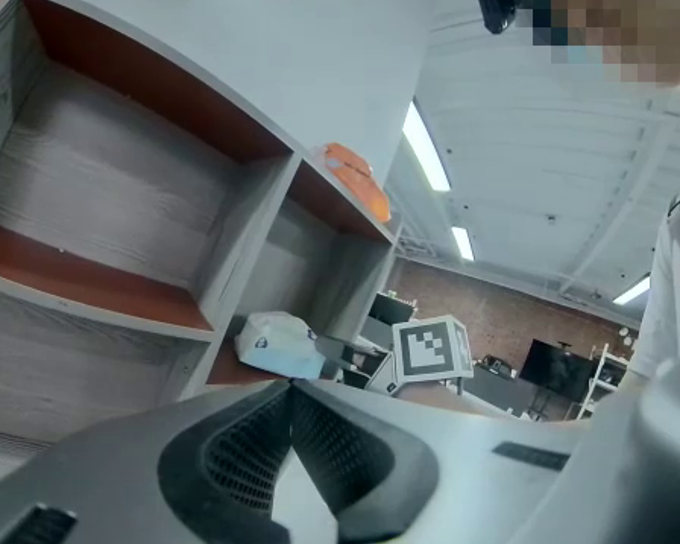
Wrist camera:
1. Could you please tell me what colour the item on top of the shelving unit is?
The item on top of the shelving unit is orange.
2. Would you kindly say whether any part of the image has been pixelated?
Yes, an area in the top right corner has been pixelated.
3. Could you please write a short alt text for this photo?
A tilted view from a gripper's camera shows a wooden shelving unit, a second gripper with a square black-and-white marker, and a room with a brick wall behind.
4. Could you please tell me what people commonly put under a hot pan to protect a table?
A trivet
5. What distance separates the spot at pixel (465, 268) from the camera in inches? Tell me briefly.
The distance between the lens and the spot at pixel (465, 268) is 189.8 inches.
